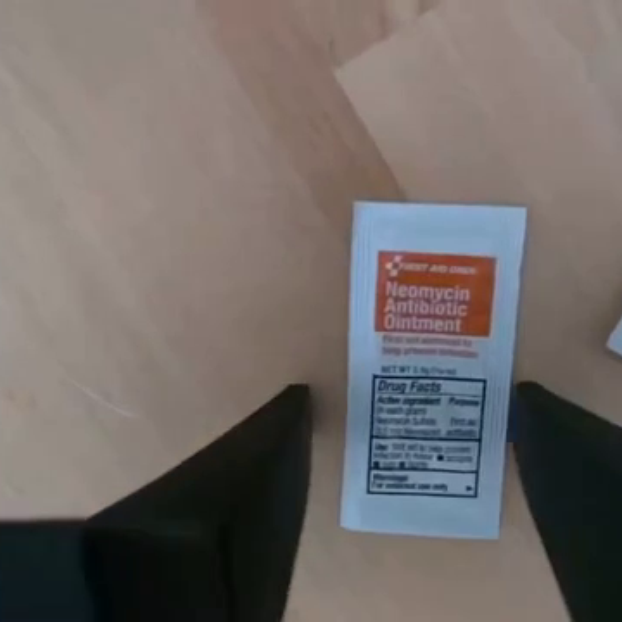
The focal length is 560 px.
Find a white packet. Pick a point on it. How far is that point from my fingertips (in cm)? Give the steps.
Where the fingertips would meet: at (417, 414), depth ≈ 11.0 cm
White packet: at (436, 268), depth ≈ 10.3 cm
Ahead = object depth − fingertip depth = 10.3 − 11.0 = -0.7 cm
Right of the fingertips ≈ 0.3 cm
Down from the fingertips ≈ -2.8 cm
Straight-line distance = √(ahead² + right² + down²) = √((-0.7)² + 0.3² + (-2.8)²) = 2.9 cm
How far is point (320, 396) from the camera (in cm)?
10.8
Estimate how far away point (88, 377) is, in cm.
10.8
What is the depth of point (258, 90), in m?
0.099
